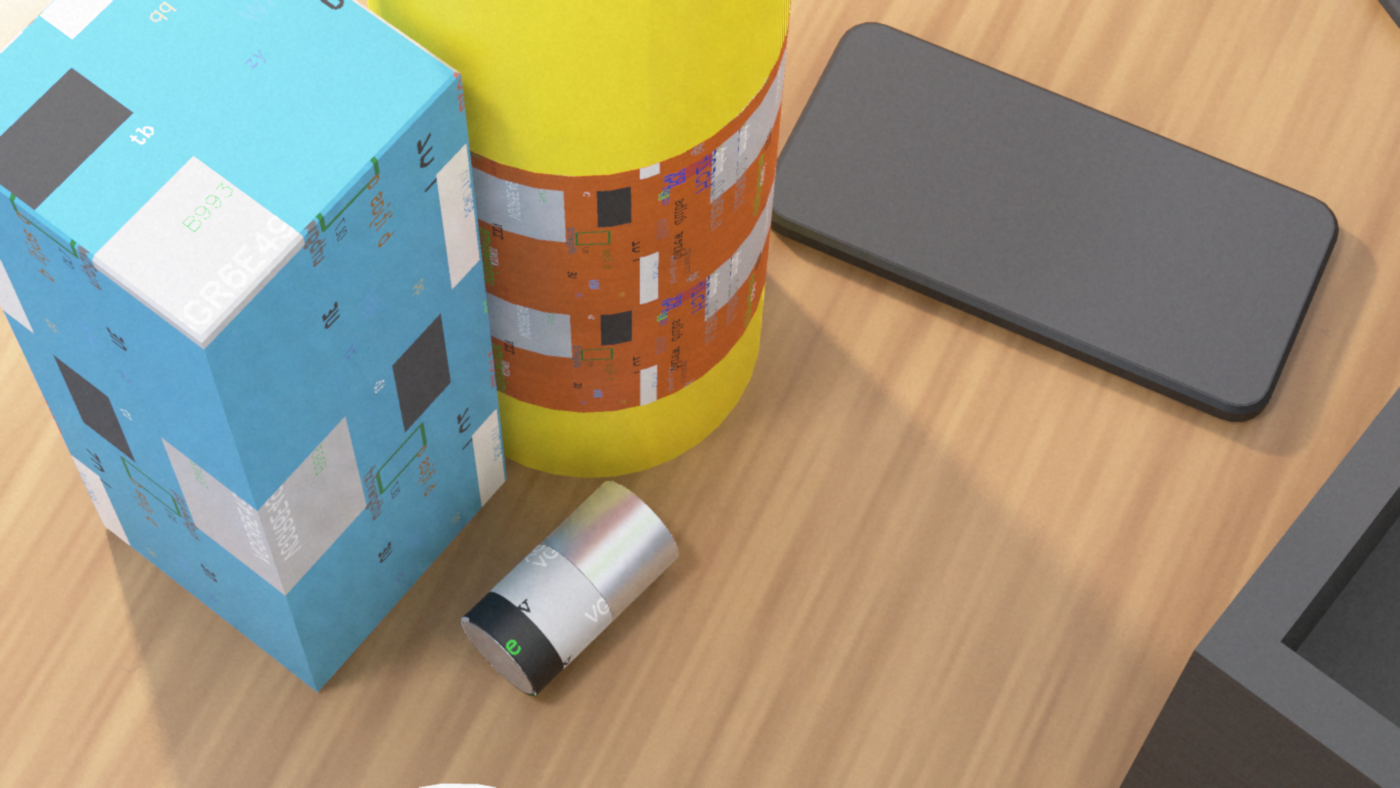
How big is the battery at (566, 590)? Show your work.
Physical span ≈ 5.4 cm
Edge pixels: (490, 664), (650, 509)
Apparent span = √((650 − 490)² + (664 − 509)²) = 223 px
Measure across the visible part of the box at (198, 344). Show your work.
Physical span ≈ 10.0 cm
Edge pixels: (28, 364), (487, 312)
Apparent span = √((487 − 28)² + (364 − 312)²) = 462 px
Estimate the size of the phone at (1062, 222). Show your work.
Physical span ≈ 14.2 cm
Edge pixels: (801, 113), (1302, 322)
Apparent span = √((1302 − 801)² + (322 − 113)²) = 543 px
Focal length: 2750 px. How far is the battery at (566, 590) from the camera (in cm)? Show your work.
Depth = focal length × physical span ÷ apparent span = 2750 × 5.4 ÷ 223 = 66.6 cm
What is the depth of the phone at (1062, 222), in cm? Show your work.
Depth = focal length × physical span ÷ apparent span = 2750 × 14.2 ÷ 543 = 71.9 cm
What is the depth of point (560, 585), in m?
0.66
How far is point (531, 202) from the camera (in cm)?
56.7
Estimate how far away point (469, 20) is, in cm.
51.1
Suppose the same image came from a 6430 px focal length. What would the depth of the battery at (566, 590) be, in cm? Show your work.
Depth = focal length × physical span ÷ apparent span = 6430 × 5.4 ÷ 223 = 155.7 cm
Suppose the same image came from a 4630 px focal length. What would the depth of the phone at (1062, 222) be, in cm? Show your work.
Depth = focal length × physical span ÷ apparent span = 4630 × 14.2 ÷ 543 = 121.1 cm
